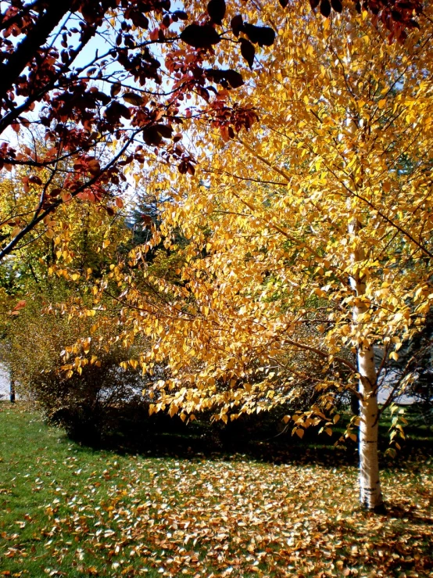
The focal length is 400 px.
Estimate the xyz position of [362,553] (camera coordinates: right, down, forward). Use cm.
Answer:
(156, 283, 424)

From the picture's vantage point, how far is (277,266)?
416 centimetres

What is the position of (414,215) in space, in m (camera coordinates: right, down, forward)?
(1.57, -0.58, 3.13)

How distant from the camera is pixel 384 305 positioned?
9.60ft

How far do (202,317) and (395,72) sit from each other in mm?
3873

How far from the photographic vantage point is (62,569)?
373 cm

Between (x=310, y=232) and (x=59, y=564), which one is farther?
(x=310, y=232)

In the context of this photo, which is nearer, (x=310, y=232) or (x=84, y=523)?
(x=84, y=523)

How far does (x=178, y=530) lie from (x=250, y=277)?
310 centimetres

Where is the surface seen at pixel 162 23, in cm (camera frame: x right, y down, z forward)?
(-30, -147, 219)

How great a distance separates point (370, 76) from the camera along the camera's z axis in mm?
4594

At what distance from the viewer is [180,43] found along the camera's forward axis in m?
3.66

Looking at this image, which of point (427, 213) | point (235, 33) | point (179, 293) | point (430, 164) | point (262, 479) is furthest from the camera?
point (262, 479)

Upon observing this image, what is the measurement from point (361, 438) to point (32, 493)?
15.1 feet

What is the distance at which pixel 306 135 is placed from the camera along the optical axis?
4.06m

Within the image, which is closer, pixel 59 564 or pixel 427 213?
pixel 427 213

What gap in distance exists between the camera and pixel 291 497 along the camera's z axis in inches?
239

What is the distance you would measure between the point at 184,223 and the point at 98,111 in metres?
2.52

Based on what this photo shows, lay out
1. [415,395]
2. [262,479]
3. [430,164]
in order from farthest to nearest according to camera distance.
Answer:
1. [415,395]
2. [262,479]
3. [430,164]

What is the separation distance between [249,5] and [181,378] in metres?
4.18

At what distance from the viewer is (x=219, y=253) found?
162 inches

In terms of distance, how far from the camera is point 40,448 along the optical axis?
8.22 metres

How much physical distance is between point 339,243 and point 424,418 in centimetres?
699
